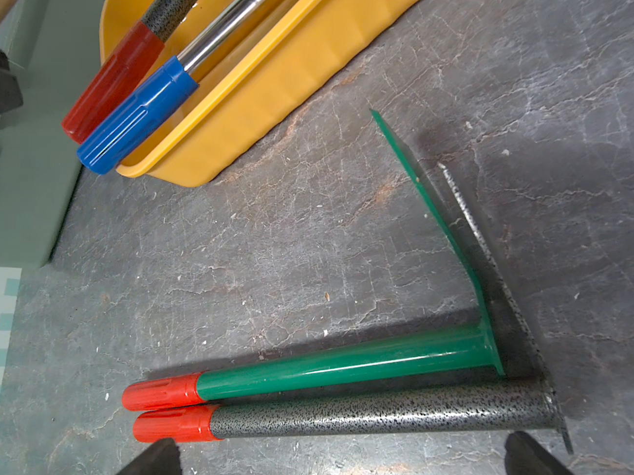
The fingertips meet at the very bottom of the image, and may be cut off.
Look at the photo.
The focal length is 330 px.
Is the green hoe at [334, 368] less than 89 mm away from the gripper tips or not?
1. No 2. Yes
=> 1. No
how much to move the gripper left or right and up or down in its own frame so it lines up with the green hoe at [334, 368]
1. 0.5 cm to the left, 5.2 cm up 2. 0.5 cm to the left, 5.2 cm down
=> 2. 0.5 cm to the left, 5.2 cm down
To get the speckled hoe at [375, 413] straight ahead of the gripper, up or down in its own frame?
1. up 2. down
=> 2. down
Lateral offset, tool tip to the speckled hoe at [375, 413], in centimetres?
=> 1.9 cm to the right
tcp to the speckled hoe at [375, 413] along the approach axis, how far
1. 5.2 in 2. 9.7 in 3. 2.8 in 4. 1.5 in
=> 3. 2.8 in
